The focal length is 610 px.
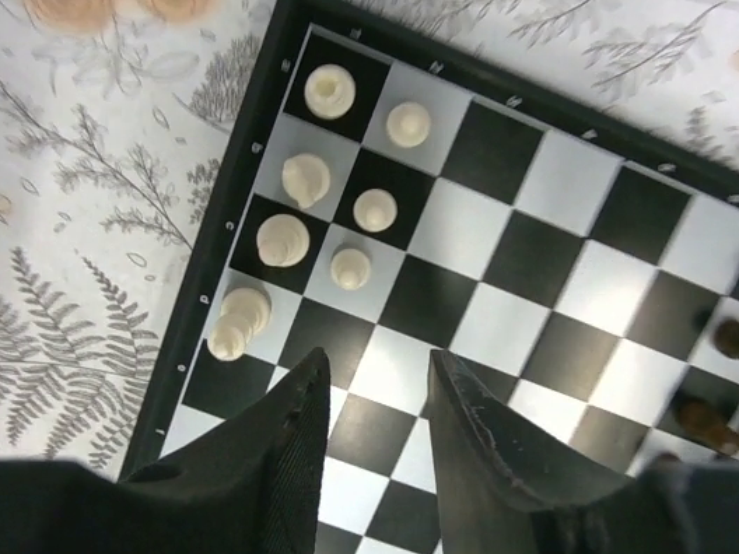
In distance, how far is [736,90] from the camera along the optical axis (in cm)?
23.9

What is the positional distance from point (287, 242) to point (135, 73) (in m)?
0.09

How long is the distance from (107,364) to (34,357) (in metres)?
0.03

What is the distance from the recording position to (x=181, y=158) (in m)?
0.25

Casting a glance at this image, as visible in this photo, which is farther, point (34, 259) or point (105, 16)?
point (34, 259)

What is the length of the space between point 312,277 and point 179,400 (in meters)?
0.08

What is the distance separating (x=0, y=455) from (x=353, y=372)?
171 mm

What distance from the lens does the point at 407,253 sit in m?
0.24

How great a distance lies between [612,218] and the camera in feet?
0.77

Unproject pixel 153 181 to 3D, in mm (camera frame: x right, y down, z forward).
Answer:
(-88, -39, 249)

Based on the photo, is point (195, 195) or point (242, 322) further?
point (195, 195)

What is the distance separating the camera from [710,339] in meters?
0.25

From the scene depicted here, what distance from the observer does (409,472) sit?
0.26 m

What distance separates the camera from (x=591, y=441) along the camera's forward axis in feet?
0.84

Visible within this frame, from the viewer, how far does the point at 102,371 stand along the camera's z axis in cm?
26.9

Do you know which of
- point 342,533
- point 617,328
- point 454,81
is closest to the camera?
point 454,81

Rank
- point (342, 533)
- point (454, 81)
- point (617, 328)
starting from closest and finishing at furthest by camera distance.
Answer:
point (454, 81)
point (617, 328)
point (342, 533)

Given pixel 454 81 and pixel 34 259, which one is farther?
pixel 34 259

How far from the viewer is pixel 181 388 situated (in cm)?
25.2

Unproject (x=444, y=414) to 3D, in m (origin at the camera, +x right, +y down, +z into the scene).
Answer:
(0.014, 0.026, 0.115)

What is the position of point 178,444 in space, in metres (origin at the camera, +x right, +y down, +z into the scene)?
(-0.081, 0.071, 0.258)

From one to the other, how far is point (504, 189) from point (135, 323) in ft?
0.54

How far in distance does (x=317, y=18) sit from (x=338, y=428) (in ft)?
0.53
